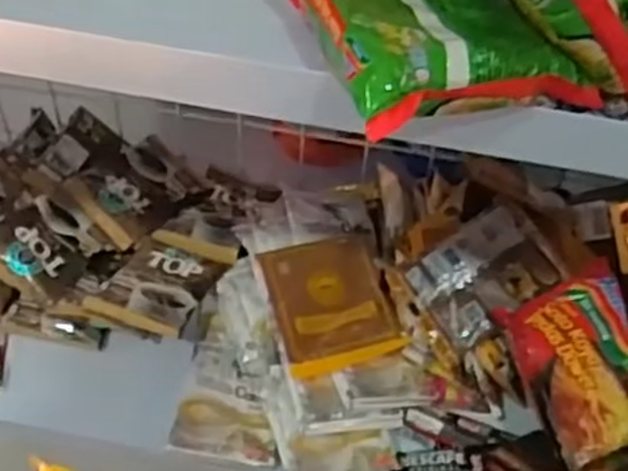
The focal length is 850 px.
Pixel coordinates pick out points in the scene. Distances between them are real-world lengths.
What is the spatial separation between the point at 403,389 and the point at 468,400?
8.1 cm

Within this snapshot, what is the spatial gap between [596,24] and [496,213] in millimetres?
355

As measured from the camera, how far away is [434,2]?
35.9cm

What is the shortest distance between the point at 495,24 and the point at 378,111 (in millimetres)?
75

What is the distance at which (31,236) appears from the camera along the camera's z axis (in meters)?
0.740

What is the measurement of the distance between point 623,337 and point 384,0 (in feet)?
1.286

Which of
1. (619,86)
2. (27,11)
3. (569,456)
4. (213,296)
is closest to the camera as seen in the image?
(619,86)

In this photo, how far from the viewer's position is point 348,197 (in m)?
0.807

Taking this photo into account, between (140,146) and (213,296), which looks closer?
(213,296)

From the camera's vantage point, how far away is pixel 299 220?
2.438 feet

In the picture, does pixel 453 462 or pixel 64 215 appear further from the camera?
pixel 64 215

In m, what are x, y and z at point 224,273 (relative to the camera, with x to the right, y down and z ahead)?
(-0.079, 0.034, 0.754)

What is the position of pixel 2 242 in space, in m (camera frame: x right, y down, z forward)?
(-0.265, 0.006, 0.730)

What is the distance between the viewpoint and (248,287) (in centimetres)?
72.5

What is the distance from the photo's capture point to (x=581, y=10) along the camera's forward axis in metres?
0.318

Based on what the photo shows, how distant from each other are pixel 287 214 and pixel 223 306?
97 millimetres

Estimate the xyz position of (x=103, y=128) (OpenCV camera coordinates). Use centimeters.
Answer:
(-20.8, -10.6, 84.2)

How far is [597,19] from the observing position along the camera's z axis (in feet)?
1.061

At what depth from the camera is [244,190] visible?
0.842 m

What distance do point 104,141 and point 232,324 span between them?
0.793 feet

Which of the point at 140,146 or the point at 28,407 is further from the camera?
the point at 140,146

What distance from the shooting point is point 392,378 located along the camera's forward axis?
66.9cm

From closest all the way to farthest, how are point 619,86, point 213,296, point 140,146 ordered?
point 619,86, point 213,296, point 140,146
